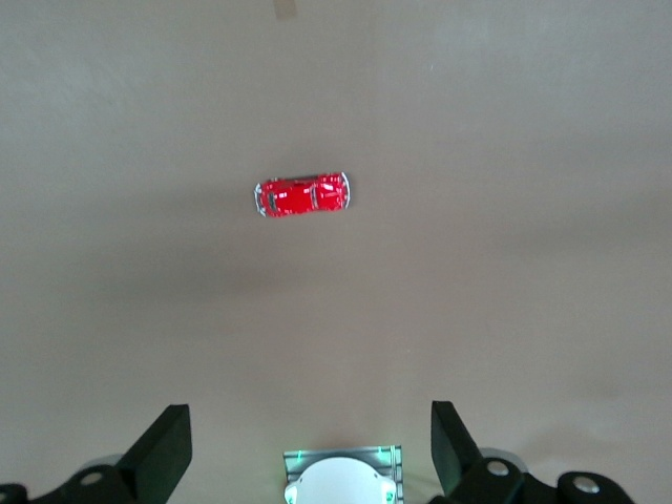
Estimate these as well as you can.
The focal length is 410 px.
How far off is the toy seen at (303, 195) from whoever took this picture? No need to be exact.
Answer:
19 inches.
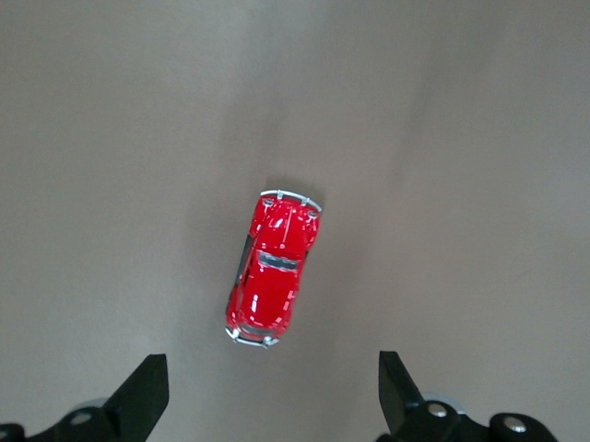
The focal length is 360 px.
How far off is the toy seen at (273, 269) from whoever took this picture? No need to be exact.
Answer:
9 inches.
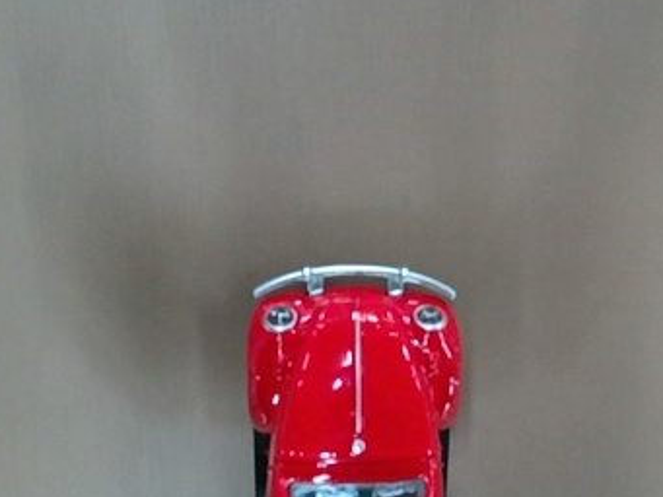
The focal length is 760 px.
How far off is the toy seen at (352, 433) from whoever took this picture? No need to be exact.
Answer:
6 inches.
